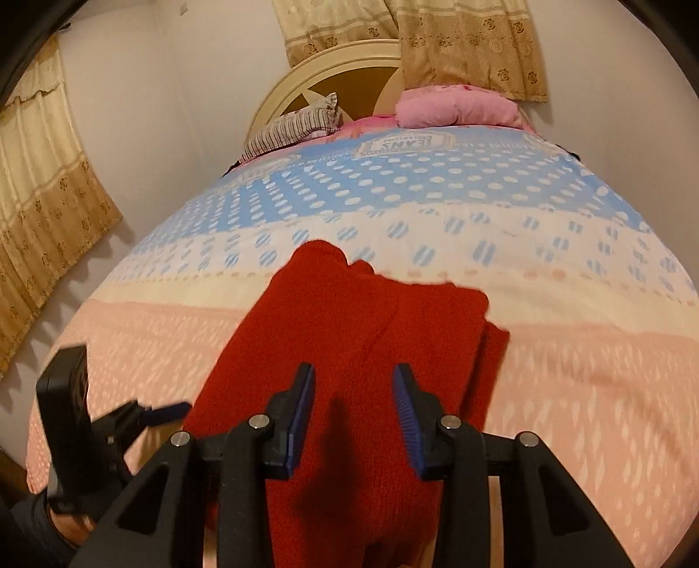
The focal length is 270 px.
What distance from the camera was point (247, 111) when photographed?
1.48 meters

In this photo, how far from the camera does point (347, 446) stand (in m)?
0.12

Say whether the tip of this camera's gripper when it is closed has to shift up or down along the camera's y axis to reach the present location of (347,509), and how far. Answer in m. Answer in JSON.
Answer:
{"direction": "down", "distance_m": 0.062}

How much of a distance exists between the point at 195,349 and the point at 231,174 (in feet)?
4.07

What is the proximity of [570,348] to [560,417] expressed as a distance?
6.1 cm

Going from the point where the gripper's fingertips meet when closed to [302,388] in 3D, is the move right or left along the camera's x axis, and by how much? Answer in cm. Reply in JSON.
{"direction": "left", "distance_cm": 1.9}

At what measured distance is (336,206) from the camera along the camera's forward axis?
463 millimetres

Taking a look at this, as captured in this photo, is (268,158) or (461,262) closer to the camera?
(461,262)

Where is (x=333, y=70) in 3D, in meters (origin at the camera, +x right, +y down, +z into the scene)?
(-0.109, -1.374, 1.158)

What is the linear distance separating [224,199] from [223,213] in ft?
0.65

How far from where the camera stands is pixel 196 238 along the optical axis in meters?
0.55

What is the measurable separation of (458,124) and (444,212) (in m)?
0.83

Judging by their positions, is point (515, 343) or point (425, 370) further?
point (515, 343)

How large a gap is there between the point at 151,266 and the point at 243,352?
540 millimetres

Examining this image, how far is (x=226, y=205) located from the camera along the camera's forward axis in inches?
27.94

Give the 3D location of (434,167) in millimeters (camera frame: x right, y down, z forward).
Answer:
(178, -286, 508)

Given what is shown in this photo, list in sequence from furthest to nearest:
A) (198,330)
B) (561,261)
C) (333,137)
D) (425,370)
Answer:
(333,137), (198,330), (561,261), (425,370)

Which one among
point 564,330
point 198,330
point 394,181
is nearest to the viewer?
point 564,330

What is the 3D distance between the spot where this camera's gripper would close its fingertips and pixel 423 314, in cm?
7.4

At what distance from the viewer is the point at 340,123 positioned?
4.466 ft

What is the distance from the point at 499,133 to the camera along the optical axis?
703 mm

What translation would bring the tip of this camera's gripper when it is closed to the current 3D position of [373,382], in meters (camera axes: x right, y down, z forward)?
(0.011, 0.010, 0.017)

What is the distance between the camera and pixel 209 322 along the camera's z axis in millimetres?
308

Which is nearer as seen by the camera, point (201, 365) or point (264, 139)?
point (201, 365)

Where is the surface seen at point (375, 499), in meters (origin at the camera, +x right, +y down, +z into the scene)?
(0.011, 0.092, 0.100)

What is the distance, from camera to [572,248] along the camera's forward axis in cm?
23.9

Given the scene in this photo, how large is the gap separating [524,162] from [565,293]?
451mm
